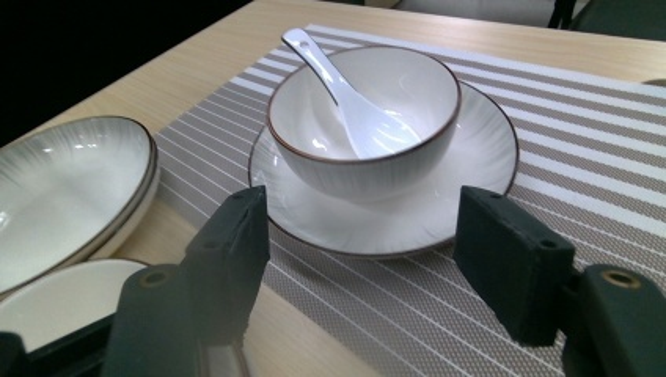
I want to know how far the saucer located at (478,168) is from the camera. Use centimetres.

23.2

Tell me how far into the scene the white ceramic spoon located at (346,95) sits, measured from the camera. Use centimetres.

22.8

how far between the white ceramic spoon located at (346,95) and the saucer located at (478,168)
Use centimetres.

10.3

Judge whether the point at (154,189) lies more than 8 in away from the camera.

Yep.

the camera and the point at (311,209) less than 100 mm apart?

Nope.

